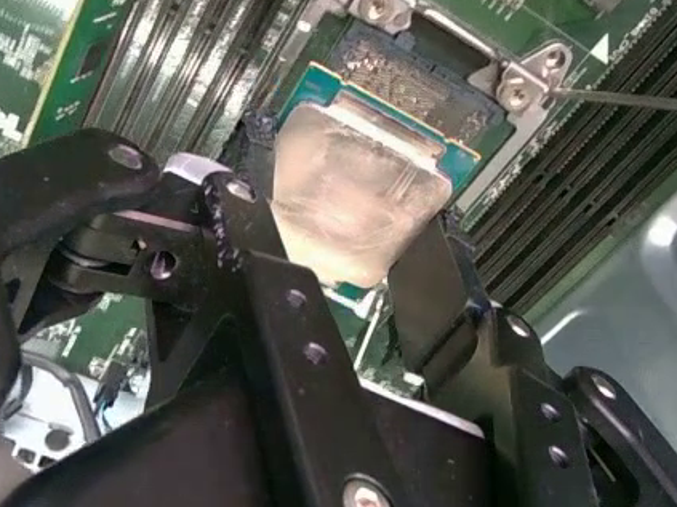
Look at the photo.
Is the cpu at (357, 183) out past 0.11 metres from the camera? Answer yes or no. Yes.
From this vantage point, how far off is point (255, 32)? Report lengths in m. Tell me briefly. The camera sees point (255, 32) at a depth of 0.166 metres.
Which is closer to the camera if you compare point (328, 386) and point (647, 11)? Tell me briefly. Checking point (328, 386) against point (647, 11), the one with less depth is point (328, 386).
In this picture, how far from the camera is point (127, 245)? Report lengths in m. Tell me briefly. The distance between the lens and point (127, 245) is 0.100 metres.
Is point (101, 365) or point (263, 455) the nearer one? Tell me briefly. Between point (101, 365) and point (263, 455), the one that comes first in depth is point (263, 455).
